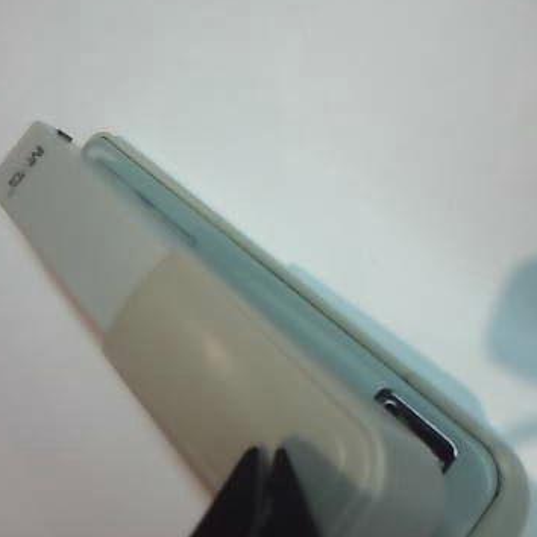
- L/R offset to the stapler seen at column 241, row 358 from the tips?
- left by 0.6 cm
- Estimate how much forward motion is left before the fingertips draw even with the stapler seen at column 241, row 358.
- 2.1 cm
